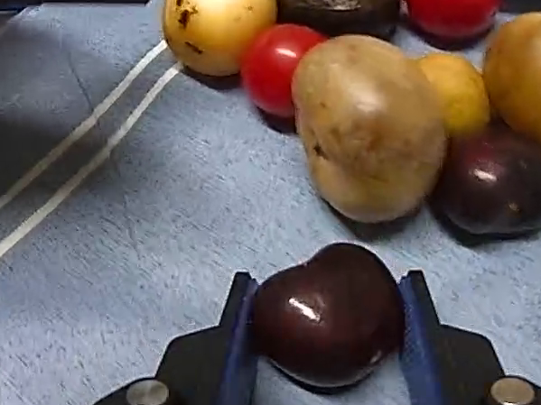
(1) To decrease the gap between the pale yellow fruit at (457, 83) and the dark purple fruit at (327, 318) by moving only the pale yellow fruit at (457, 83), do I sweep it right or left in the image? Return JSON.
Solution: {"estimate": "left"}
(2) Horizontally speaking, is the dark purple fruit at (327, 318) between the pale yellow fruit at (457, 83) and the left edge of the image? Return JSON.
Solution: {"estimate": "yes"}
